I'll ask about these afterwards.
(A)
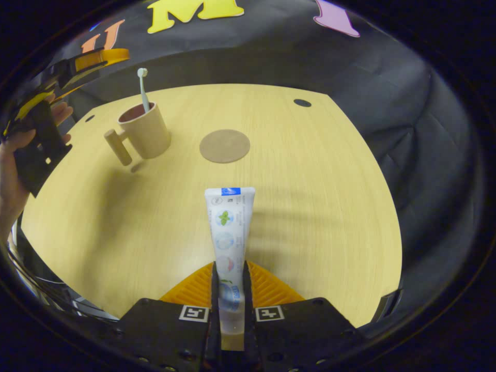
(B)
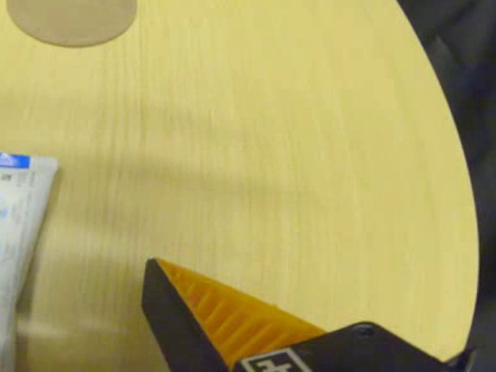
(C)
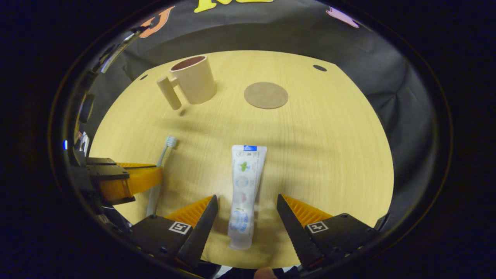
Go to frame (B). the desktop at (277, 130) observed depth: 26.9 cm.
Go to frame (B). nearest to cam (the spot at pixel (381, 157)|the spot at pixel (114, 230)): The spot at pixel (114, 230).
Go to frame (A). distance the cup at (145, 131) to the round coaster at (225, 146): 15.0 cm.
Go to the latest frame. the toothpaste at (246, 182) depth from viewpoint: 14.9 cm.
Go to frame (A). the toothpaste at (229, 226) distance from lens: 11.7 cm.
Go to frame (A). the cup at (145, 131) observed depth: 23.2 cm.
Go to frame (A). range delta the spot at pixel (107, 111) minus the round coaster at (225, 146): 11.6 cm.
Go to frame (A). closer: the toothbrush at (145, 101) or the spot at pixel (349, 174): The toothbrush at (145, 101).
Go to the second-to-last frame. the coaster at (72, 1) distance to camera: 23.8 cm.
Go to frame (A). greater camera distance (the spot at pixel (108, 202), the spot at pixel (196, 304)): The spot at pixel (108, 202).
